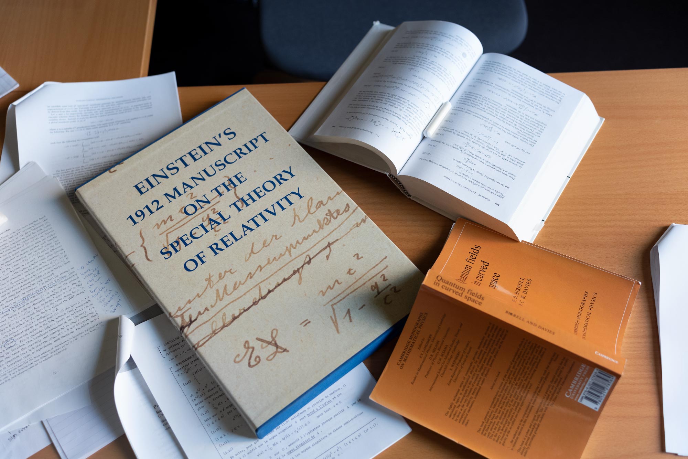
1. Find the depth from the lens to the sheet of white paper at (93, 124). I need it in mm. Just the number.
764
